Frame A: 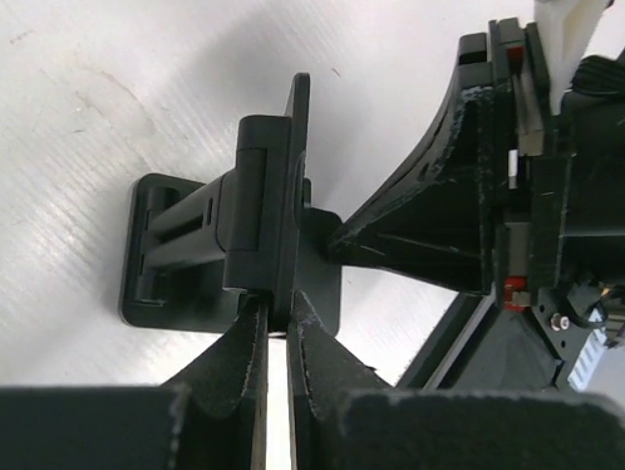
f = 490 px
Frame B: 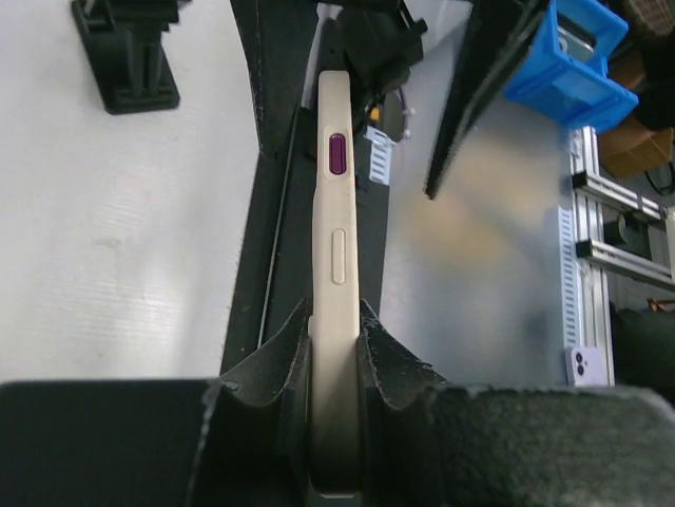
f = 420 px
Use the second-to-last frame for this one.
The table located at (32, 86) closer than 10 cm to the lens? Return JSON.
{"result": false}
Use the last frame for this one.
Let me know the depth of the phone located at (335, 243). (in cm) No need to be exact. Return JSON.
{"result_cm": 12}
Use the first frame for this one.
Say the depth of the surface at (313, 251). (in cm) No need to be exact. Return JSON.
{"result_cm": 26}
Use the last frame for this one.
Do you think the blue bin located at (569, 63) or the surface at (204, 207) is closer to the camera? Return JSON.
{"result": "surface at (204, 207)"}
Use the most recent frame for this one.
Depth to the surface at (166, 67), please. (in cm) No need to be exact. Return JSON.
{"result_cm": 40}
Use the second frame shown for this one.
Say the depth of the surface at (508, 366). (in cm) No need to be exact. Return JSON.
{"result_cm": 56}
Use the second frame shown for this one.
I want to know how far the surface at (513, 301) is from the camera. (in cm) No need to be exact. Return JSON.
{"result_cm": 59}
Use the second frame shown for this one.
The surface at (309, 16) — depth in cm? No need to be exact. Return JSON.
{"result_cm": 18}
